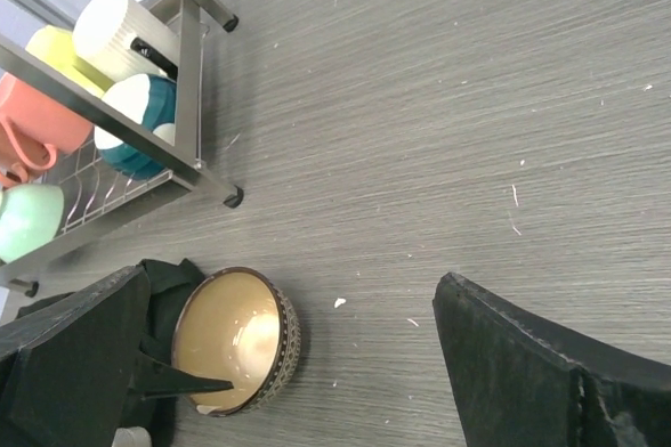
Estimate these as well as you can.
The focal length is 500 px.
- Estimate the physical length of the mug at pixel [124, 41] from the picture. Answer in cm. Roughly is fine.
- Approximately 12 cm.
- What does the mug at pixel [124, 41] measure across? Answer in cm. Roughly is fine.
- Around 8 cm, I'd say.
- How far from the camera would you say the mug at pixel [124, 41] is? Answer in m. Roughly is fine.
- 0.51 m.
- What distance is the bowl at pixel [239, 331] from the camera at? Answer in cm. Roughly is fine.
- It's about 43 cm away.
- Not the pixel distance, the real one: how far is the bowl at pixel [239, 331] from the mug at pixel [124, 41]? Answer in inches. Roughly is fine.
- Estimated: 13 in.
